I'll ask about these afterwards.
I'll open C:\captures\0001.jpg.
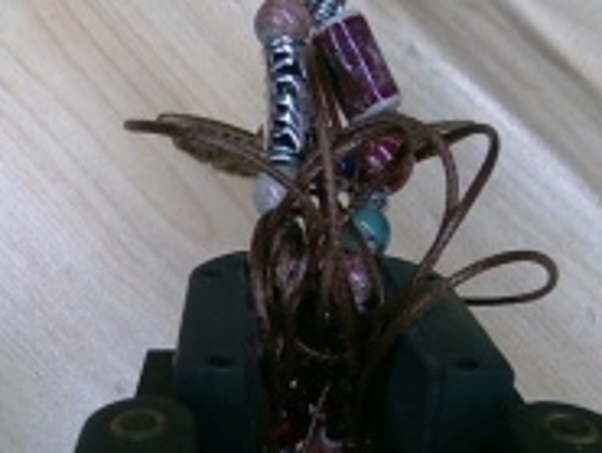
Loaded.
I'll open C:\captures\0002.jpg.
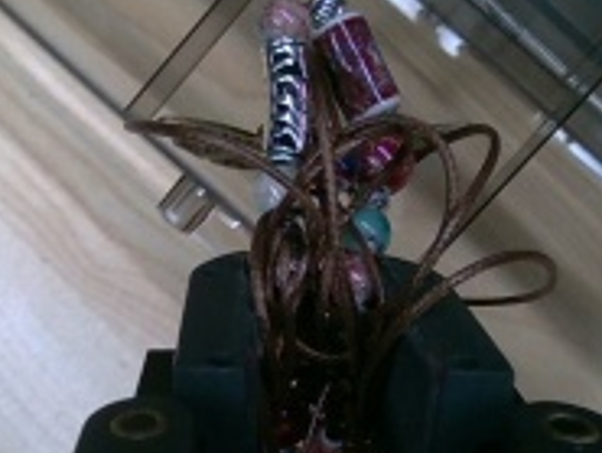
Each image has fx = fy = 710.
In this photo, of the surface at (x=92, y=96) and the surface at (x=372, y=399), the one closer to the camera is the surface at (x=372, y=399).
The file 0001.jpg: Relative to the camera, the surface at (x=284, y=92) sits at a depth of 9 cm.
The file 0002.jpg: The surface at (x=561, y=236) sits 20 cm from the camera.
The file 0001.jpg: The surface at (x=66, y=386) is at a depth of 16 cm.
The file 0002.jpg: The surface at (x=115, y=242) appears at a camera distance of 20 cm.
